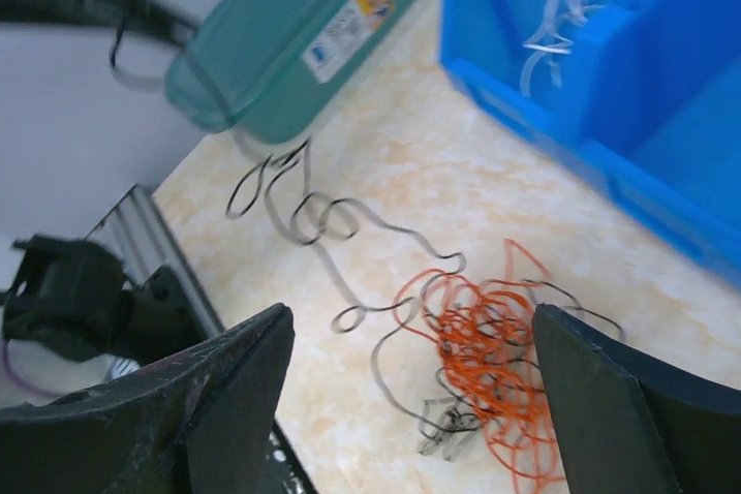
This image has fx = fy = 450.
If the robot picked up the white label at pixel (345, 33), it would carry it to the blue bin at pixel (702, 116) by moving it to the right in the frame.
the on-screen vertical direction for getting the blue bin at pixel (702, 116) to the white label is up
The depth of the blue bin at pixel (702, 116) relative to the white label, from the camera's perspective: closer.
